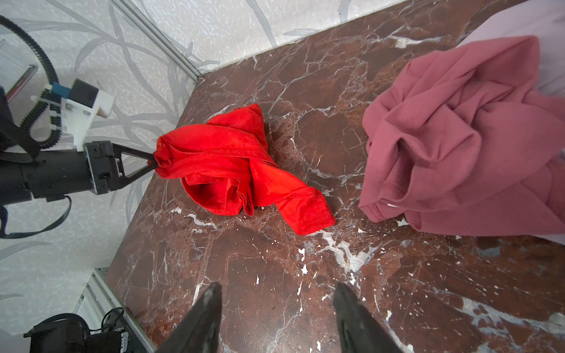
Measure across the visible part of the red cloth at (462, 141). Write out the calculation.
True size ≈ 18.0 cm
Endpoints: (462, 46), (462, 235)
Apparent size = 235 − 46 = 189 px
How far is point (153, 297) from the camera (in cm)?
43.5
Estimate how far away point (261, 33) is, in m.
0.572
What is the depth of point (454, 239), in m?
0.216
